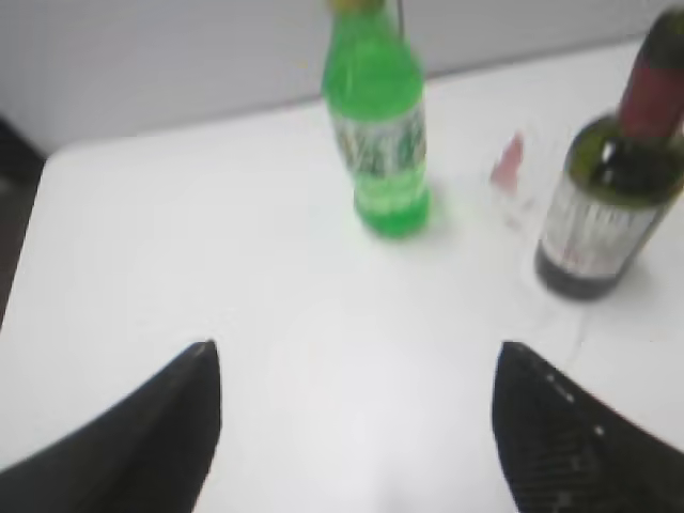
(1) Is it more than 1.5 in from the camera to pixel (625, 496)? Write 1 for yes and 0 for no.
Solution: 1
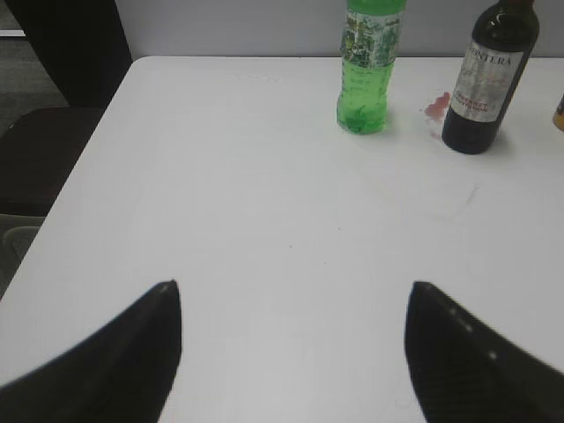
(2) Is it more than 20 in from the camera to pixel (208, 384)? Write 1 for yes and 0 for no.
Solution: 0
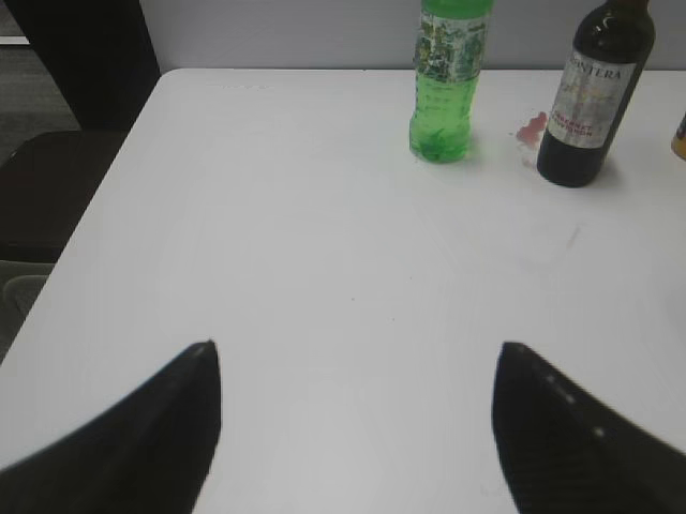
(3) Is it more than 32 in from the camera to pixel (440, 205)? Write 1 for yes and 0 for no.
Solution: 0
